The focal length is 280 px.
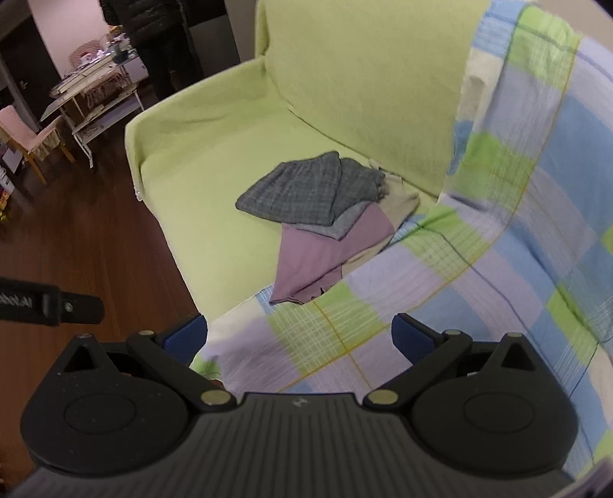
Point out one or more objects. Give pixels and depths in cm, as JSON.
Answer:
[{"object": "mauve garment", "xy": [317, 256], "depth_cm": 50.2}, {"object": "sofa", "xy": [215, 161], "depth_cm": 76.7}, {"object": "checked blanket", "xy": [498, 249], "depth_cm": 46.2}, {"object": "cluttered side table", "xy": [95, 91], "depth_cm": 163.2}, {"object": "standing person", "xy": [153, 30], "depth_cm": 112.7}]

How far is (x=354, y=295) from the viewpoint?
1.406ft

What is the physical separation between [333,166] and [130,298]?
1.036 meters

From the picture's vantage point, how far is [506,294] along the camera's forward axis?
40.7cm

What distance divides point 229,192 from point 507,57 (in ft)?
2.137

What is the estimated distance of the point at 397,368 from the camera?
357mm

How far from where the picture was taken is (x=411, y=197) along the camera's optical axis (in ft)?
1.821

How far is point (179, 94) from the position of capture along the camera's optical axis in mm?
796

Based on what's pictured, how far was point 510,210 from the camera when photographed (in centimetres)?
43.1

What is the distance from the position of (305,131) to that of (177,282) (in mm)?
777

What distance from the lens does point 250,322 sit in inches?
16.88

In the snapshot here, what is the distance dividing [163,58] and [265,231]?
61.97 inches

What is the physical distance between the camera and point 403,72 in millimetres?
455

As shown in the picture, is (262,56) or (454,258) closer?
(454,258)

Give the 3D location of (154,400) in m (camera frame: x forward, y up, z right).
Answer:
(0.052, -0.033, -0.033)

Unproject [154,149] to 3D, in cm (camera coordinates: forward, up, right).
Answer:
(84.7, 34.6, -49.8)

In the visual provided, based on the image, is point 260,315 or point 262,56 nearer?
point 260,315

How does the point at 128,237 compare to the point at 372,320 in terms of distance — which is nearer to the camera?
the point at 372,320
